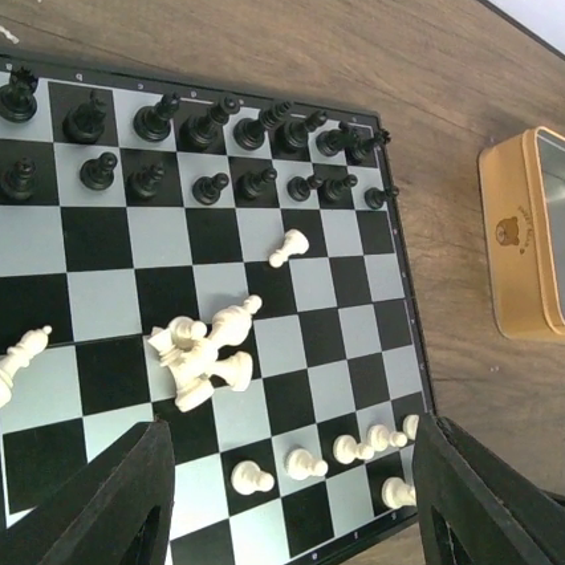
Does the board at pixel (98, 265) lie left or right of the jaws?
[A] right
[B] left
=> B
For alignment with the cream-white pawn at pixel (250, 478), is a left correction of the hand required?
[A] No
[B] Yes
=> B
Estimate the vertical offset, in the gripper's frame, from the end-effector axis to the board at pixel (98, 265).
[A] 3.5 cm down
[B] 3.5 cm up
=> A
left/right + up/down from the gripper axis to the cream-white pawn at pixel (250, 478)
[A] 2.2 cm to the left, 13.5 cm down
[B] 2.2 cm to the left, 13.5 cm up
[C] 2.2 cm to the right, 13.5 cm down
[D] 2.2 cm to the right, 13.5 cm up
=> A
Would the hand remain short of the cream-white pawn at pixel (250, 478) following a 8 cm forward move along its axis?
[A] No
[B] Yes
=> B
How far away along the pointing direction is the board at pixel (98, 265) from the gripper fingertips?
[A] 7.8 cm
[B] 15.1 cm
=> B
